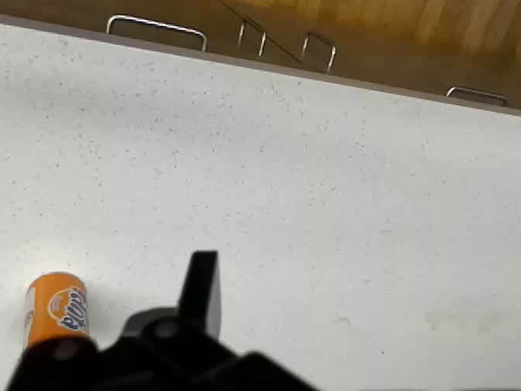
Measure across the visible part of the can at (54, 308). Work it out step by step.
Physical size ≈ 5.3 cm
Endpoints: (26, 310), (87, 307)
Size in the image = √((87 − 26)² + (310 − 307)²) = 61 px
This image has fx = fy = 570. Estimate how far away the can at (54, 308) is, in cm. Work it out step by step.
Depth = focal length × physical size / size in the image = 570 × 5.3 / 61 = 49.5 cm
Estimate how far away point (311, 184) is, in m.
0.603
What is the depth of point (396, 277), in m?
0.709
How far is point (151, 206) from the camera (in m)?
0.557
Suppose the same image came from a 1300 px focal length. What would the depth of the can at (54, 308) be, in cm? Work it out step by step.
Depth = focal length × physical size / size in the image = 1300 × 5.3 / 61 = 113.0 cm
